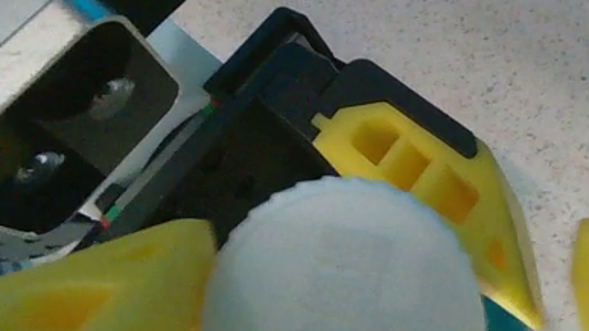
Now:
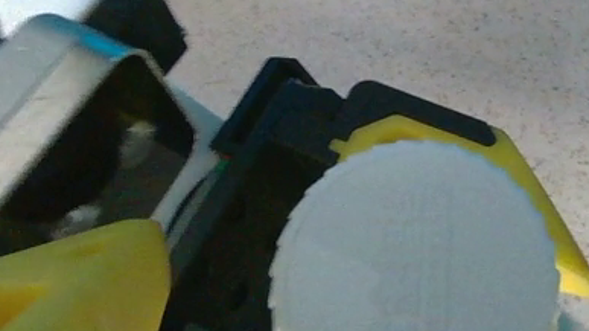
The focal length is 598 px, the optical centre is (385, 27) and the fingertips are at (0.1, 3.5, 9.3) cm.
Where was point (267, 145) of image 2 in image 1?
[254, 103]
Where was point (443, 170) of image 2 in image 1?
[387, 225]
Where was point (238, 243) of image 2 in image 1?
[212, 187]
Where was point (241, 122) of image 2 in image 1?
[233, 73]
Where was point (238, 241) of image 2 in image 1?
[212, 185]
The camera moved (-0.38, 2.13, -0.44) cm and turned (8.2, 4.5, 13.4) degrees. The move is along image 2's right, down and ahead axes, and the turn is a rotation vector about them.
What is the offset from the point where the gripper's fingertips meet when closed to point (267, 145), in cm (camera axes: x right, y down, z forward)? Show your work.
In image 1: (254, 103)
Lens distortion: small
With the camera's turn undone = (254, 103) rotated by (-8.2, -4.5, -13.4) degrees = (232, 230)
Shift in y = 230 - 145 = 85 px
Pixels from centre = 230 - 27 = 203 px
Depth = (focal length · move down - pixels from centre · move ahead) / shift = (598 · 2.13 - 203 · (-0.44)) / 85 = (1273.74 - (-89.32)) / 85 = 1363.06 / 85 = 16.0 cm
Right of the camera = (x - centre x) · depth / focal length = (267 - 385) · 16.0 / 598 = -3.2 cm
Down from the camera = (y - centre y) · depth / focal length = (145 - 27) · 16.0 / 598 = 3.2 cm
Offset = (right, down, depth) - fingertips = (-3.2, 3.2, 16.0) - (0.1, 3.5, 9.3) = (-3.3, -0.3, 6.7) cm
Is that point where the fingertips would close? no
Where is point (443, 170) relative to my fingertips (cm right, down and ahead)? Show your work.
In image 1: (387, 225)
Lens distortion: small
With the camera's turn undone = (387, 225) rotated by (-8.2, -4.5, -13.4) degrees = (398, 324)
Shift in y = 324 - 170 = 154 px
Pixels from centre = 324 - 27 = 297 px
Depth = (focal length · move down - pixels from centre · move ahead) / shift = (598 · 2.13 - 297 · (-0.44)) / 154 = (1273.74 - (-130.68)) / 154 = 1404.42 / 154 = 9.1 cm
Right of the camera = (x - centre x) · depth / focal length = (443 - 385) · 9.1 / 598 = 0.9 cm
Down from the camera = (y - centre y) · depth / focal length = (170 - 27) · 9.1 / 598 = 2.2 cm
Offset = (right, down, depth) - fingertips = (0.9, 2.2, 9.1) - (0.1, 3.5, 9.3) = (0.8, -1.3, -0.2) cm
Is that point where the fingertips would close? maybe
